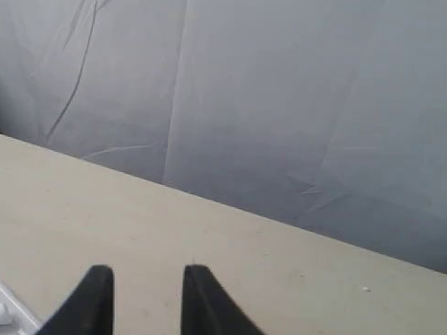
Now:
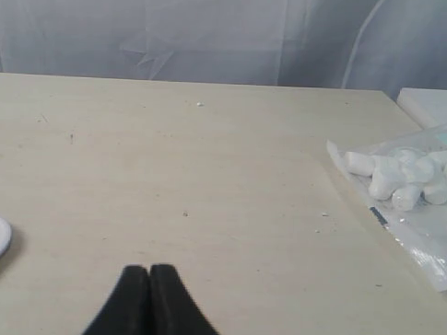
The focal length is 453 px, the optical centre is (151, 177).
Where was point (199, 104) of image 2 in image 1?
[367, 286]
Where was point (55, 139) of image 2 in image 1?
hidden
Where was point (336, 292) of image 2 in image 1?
out of view
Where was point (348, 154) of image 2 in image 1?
out of view
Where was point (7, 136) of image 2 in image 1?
[159, 283]
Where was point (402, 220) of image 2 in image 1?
out of view
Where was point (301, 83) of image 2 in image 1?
out of view
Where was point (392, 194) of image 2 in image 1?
out of view
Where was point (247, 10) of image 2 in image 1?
out of view
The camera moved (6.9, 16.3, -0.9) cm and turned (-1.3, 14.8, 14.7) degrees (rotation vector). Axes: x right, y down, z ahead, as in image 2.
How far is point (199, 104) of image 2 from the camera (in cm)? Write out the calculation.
Same point in image 1: (367, 286)
Lens distortion: small
Without the rotation = (367, 286) rotated by (1.3, -14.8, -14.7) degrees = (254, 227)
Disparity in y = 227 - 104 = 123 px
Pixels from centre = 227 - 177 = 50 px
Depth = (focal length * move down - pixels from centre * move ahead) / disparity = (453 * 16.3 - 50 * (-0.9)) / 123 = (7383.9 - (-45)) / 123 = 7428.9 / 123 = 60.4 cm
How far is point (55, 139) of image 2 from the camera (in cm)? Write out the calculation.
Same point in image 1: hidden, so can't triangulate
Estimated depth ~ 51.2 cm
